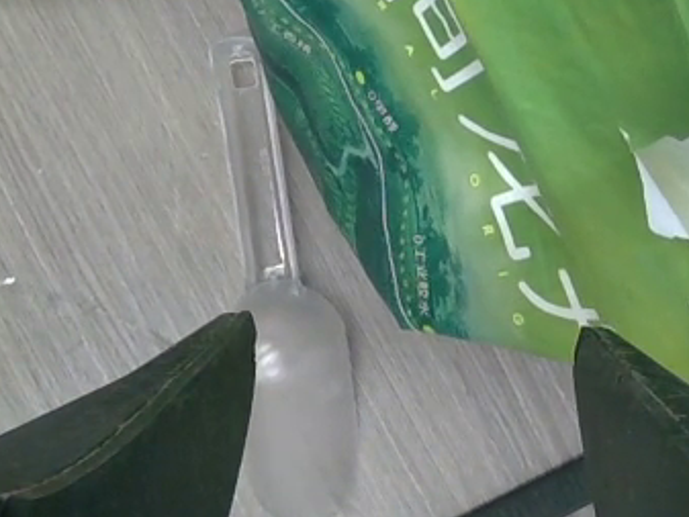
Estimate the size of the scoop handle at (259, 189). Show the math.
Physical size ≈ 11.6 cm
Edge pixels: (235, 36), (274, 279)
Size in the image = √((274 − 235)² + (279 − 36)²) = 246 px
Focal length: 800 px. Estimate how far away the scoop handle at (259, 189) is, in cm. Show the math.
Depth = focal length × physical size / size in the image = 800 × 11.6 / 246 = 37.7 cm
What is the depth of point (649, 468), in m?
0.101
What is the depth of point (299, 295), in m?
0.383
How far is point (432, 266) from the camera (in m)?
0.252
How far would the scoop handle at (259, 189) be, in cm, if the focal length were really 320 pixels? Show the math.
Depth = focal length × physical size / size in the image = 320 × 11.6 / 246 = 15.1 cm
